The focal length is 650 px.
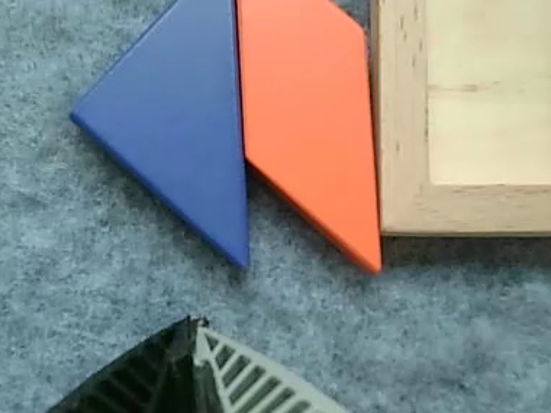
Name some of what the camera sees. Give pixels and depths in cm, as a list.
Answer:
- orange parallelogram [306, 113]: 12.9 cm
- dark blue triangle [180, 128]: 12.7 cm

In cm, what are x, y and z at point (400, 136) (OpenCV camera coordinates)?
(2.4, -1.3, 13.1)

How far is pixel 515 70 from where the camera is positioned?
0.139 m

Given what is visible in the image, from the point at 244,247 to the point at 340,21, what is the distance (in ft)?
0.158

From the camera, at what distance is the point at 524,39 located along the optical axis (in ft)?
0.458

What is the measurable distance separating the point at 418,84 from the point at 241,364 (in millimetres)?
65

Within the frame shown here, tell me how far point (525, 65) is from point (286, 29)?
0.162 ft

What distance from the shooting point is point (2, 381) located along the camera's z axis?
12.8 centimetres

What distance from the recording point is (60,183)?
134 millimetres

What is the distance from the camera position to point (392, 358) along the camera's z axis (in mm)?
131

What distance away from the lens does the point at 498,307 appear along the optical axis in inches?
5.27

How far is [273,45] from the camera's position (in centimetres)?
13.0

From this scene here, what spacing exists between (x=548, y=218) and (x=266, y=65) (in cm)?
6.2

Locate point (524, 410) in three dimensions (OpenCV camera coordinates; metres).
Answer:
(0.049, 0.040, 0.131)

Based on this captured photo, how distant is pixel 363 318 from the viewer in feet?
0.434
